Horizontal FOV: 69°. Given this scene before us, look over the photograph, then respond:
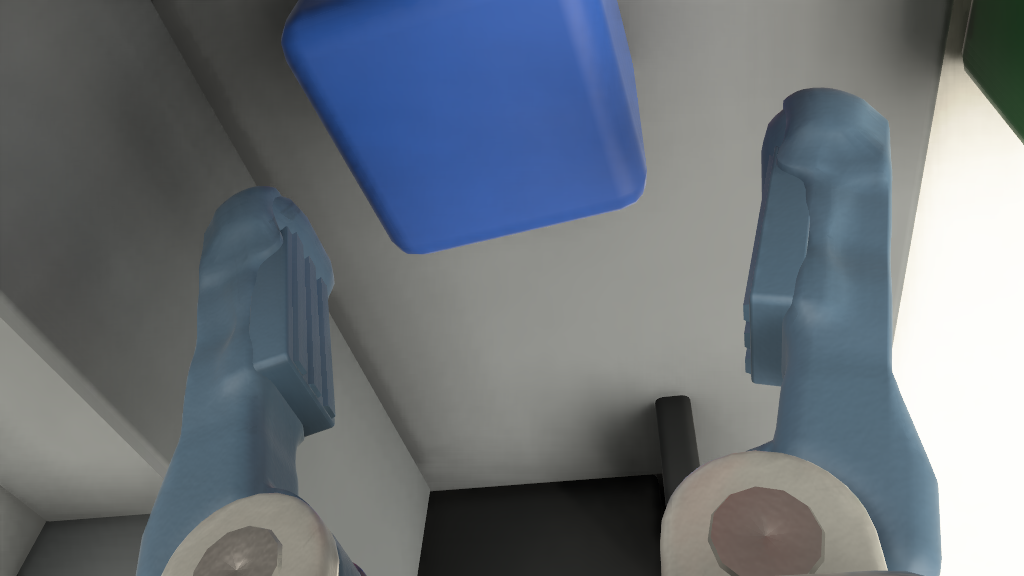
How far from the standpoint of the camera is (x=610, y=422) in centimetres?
26.6

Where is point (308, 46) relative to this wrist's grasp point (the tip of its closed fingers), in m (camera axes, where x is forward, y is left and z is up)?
(-0.006, 0.035, 0.022)

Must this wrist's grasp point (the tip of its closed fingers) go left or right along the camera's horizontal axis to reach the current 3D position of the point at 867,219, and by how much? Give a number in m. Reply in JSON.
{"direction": "right", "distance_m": 0.040}

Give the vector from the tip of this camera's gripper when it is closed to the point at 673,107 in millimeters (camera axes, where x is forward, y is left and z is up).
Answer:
(55, -36, 28)

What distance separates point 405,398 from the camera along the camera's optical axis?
26.3 centimetres

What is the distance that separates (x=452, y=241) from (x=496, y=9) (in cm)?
4.7

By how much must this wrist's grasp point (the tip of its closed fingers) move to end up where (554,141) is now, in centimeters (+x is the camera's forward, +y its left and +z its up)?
(0.3, -0.4, 0.9)

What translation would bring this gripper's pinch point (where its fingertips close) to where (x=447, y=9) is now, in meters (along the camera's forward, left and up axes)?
(-0.012, 0.012, 0.026)

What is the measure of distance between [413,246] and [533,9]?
5.2cm

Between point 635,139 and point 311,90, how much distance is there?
0.055m

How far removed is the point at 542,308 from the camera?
22.7cm

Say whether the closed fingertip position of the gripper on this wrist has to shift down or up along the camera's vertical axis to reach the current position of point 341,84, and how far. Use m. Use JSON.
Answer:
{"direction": "up", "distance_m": 0.017}

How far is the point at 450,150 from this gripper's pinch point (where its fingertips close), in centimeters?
1.7

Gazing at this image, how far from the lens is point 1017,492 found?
11.70 inches

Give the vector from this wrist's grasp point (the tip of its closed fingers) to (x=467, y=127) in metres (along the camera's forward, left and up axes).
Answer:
(0.002, 0.010, 0.011)

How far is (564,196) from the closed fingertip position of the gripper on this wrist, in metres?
0.013

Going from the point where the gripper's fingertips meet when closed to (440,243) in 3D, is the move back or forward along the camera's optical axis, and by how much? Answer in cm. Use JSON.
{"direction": "forward", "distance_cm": 2.1}

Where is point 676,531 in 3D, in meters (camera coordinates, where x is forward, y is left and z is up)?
(0.065, -0.014, -0.021)

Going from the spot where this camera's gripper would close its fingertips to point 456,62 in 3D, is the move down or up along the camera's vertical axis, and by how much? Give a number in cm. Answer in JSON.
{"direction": "up", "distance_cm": 2.0}

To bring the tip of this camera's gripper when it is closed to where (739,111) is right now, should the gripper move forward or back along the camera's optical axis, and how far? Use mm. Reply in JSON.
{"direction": "forward", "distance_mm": 55}
